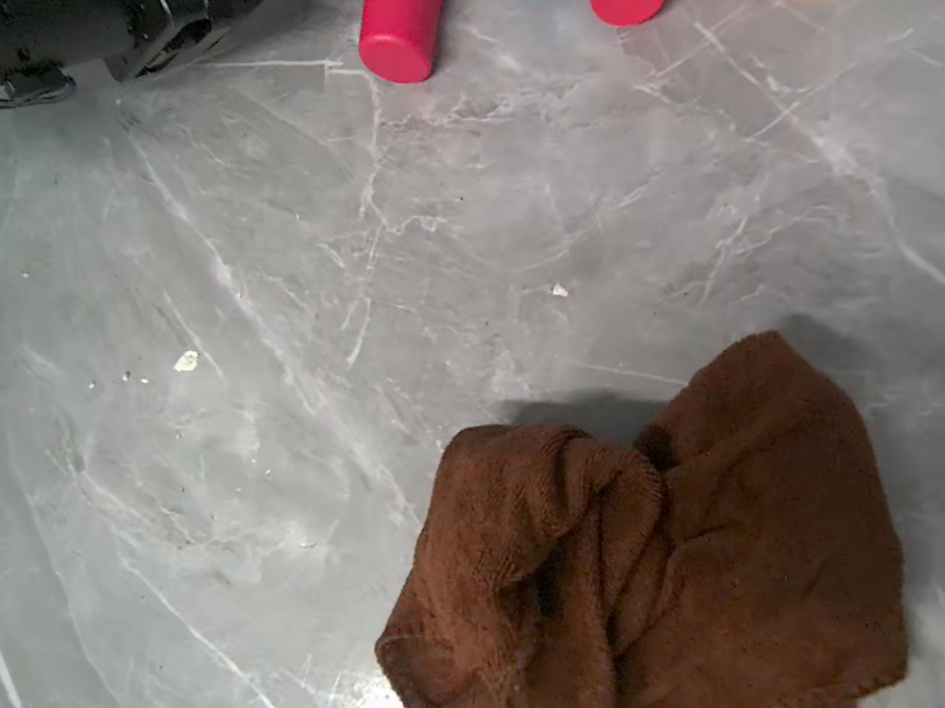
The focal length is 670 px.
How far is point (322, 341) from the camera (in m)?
0.283
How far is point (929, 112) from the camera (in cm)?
21.5
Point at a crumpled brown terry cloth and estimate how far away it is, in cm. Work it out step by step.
Pixel: (667, 599)
Opposite edges: (431, 494), (907, 673)
Size in the image = sqrt((907 - 431)^2 + (673 - 494)^2) = 509 px
Actual size: about 14.7 cm
Distance = focal length * actual size / size in the image = 670 * 14.7 / 509 = 19.3 cm
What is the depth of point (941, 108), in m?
0.214
